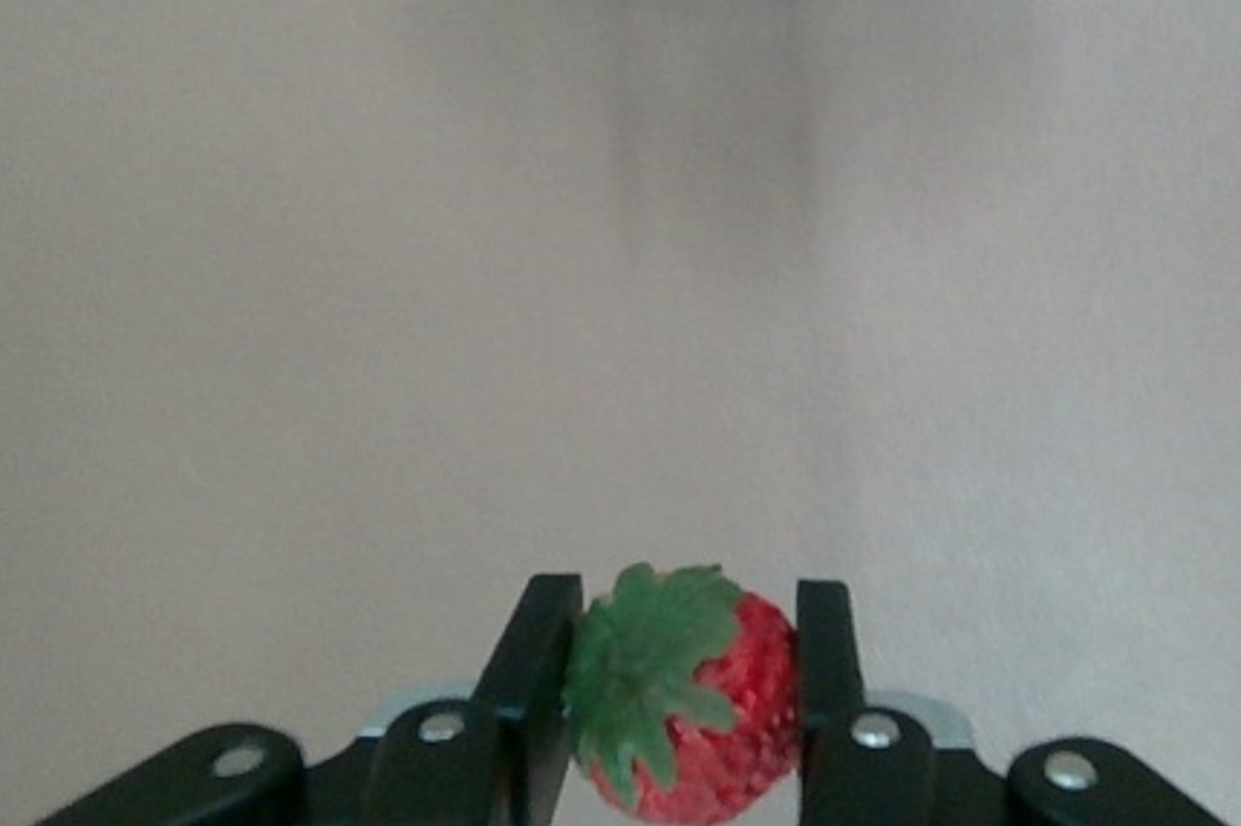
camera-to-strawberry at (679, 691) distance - 13.0 cm.
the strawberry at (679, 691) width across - 2.8 cm.
